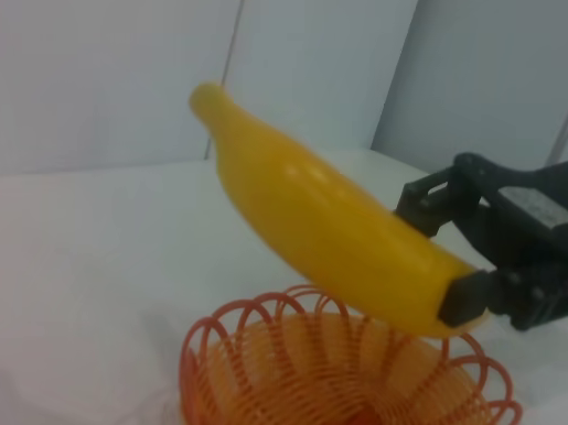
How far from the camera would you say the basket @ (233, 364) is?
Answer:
~29.9 cm
